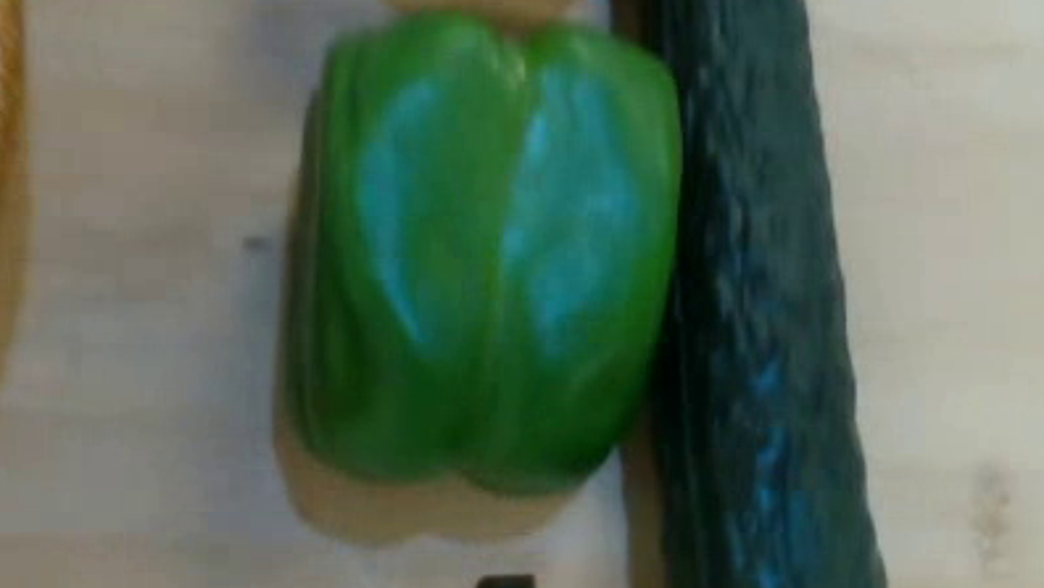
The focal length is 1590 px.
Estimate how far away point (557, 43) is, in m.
0.273
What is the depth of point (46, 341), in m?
0.311
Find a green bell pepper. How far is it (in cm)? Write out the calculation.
Position in the image: (491, 177)
Edges: (459, 473), (504, 38)
Apparent size = √((504 - 459)² + (473 - 38)²) = 437 px
Actual size ≈ 7.4 cm
Depth = focal length × actual size / apparent size = 1590 × 7.4 / 437 = 26.9 cm
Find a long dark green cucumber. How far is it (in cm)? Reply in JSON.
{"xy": [773, 555], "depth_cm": 26.9}
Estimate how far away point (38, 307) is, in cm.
31.3
